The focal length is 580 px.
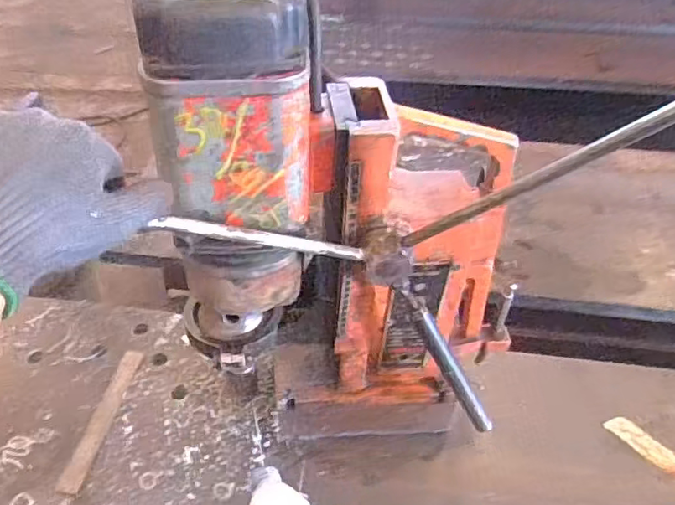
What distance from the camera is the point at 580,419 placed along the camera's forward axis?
87.8 cm

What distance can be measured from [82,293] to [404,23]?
134.3 centimetres

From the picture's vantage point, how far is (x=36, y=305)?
0.928m

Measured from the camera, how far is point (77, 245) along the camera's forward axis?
1.021ft

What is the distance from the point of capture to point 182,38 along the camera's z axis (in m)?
0.435

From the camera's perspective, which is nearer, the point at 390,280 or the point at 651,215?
the point at 390,280

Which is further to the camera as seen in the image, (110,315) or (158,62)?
(110,315)

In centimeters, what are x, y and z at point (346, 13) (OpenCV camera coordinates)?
(2.8, -82.9, 205.8)

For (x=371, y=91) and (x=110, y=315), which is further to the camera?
(x=110, y=315)

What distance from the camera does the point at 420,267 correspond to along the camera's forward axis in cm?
64.2

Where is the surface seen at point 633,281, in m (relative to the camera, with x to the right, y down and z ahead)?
(0.533, 0.054, 1.090)

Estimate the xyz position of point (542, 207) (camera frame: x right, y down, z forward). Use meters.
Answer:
(0.423, -0.093, 1.244)

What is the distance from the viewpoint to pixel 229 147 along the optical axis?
19.13 inches

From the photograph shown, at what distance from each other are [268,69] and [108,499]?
582 millimetres

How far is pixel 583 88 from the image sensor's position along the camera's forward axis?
78.27 inches

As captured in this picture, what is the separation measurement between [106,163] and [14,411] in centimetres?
63.1

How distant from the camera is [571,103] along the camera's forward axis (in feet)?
6.577

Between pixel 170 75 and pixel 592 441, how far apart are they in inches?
29.69

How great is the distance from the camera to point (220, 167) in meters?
0.497

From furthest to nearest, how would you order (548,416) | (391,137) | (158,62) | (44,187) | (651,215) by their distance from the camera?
(651,215)
(548,416)
(391,137)
(158,62)
(44,187)

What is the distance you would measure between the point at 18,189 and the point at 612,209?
1.157 metres

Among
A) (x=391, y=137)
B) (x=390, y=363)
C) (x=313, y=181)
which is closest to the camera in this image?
(x=391, y=137)

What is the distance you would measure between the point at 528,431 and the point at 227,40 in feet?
2.257
